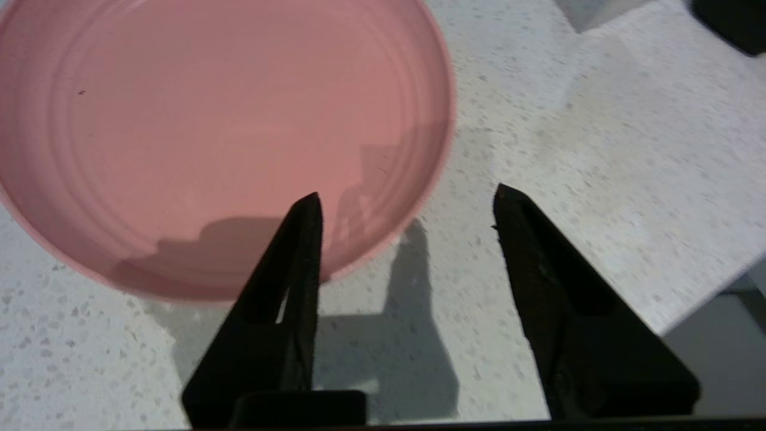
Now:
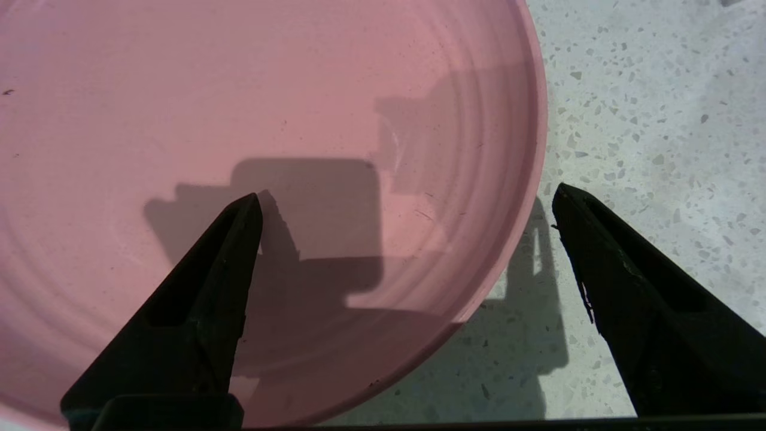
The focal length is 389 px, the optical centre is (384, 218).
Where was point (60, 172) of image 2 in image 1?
[128, 150]
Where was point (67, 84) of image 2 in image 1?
[132, 89]
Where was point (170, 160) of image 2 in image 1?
[208, 140]
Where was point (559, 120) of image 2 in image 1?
[479, 111]
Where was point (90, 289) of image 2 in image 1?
[154, 229]
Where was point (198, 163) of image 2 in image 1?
[229, 141]
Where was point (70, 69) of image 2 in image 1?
[134, 79]
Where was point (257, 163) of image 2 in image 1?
[271, 141]
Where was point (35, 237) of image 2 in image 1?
[112, 194]
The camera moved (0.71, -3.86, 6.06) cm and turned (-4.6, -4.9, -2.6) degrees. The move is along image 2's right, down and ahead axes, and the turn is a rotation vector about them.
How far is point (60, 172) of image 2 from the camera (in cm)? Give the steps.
Match in image 1: (128, 150)
Lens distortion: small
Without the rotation = (128, 150) rotated by (4.6, 4.9, 2.6) degrees = (173, 111)
Disparity in x = 173 - 60 = 113 px
Pixels from centre = 173 - 384 = -211 px
Depth = (focal length * move right - pixels from centre * move ahead) / disparity = (389 * 0.71 - (-211) * 6.06) / 113 = (276.19 - (-1278.66)) / 113 = 1554.85 / 113 = 13.8 cm
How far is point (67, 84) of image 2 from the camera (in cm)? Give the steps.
Match in image 1: (132, 89)
Lens distortion: small
Without the rotation = (132, 89) rotated by (4.6, 4.9, 2.6) degrees = (177, 50)
Disparity in x = 177 - 67 = 110 px
Pixels from centre = 177 - 384 = -207 px
Depth = (focal length * move right - pixels from centre * move ahead) / disparity = (389 * 0.71 - (-207) * 6.06) / 110 = (276.19 - (-1254.42)) / 110 = 1530.61 / 110 = 13.9 cm
